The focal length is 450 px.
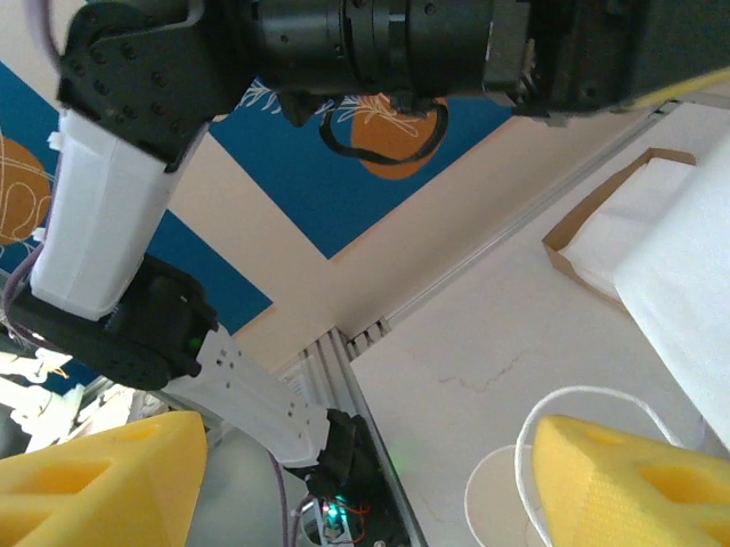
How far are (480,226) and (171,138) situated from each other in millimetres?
711

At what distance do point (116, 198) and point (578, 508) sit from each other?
0.817ft

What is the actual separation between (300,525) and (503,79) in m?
0.66

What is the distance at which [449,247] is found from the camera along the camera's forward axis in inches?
33.23

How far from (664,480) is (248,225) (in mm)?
677

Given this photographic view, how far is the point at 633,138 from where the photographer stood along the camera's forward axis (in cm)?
75.8

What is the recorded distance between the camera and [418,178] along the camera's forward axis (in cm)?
74.8

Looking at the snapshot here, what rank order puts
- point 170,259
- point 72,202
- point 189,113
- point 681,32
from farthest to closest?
1. point 170,259
2. point 72,202
3. point 189,113
4. point 681,32

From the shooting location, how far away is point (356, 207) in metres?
0.74

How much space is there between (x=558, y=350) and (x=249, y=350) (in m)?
0.53

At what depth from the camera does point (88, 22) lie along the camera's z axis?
0.17m

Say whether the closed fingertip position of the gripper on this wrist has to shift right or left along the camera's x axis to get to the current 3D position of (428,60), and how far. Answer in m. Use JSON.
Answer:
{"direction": "right", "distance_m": 0.021}

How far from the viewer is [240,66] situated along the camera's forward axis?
18.5 cm

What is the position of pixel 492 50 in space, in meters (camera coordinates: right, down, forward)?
(0.034, -0.059, 0.118)

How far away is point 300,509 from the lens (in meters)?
0.62

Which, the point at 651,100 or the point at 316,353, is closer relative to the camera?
the point at 651,100

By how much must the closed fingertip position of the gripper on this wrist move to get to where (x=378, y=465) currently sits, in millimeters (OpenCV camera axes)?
(19, 226, 509)

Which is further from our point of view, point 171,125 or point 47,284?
point 47,284

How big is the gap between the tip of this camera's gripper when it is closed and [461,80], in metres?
0.12

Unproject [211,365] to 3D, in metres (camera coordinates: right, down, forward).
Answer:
(-0.134, 0.081, 0.396)

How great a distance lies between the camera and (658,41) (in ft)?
0.40

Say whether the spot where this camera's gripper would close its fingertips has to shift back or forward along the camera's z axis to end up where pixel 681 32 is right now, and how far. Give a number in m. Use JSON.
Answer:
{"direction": "forward", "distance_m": 0.026}

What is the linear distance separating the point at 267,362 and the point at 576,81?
0.79 metres

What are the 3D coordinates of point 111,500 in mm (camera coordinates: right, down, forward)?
(-35, 32, 62)

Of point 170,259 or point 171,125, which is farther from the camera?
point 170,259

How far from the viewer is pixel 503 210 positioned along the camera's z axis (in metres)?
0.84

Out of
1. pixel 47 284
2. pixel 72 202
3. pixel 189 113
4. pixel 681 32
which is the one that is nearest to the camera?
pixel 681 32
